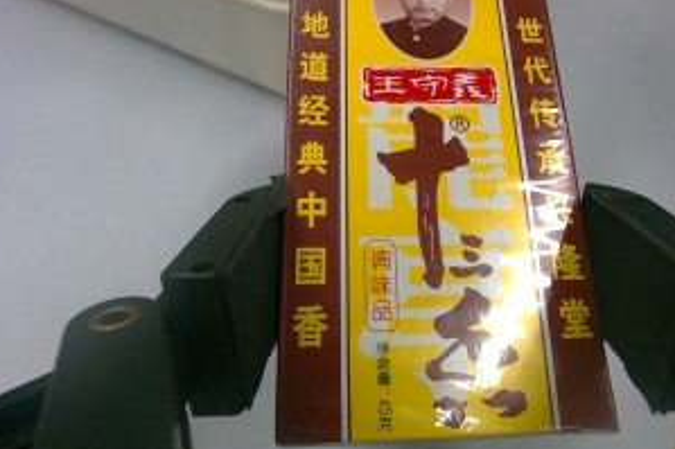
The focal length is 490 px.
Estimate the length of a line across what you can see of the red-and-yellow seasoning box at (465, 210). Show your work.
Actual size: about 5.3 cm
Opposite edges: (290, 210), (579, 210)
Size in pixels = 579 - 290 = 289 px
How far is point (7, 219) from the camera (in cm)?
17.3
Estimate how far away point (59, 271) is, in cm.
16.3
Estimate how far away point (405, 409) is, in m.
0.076
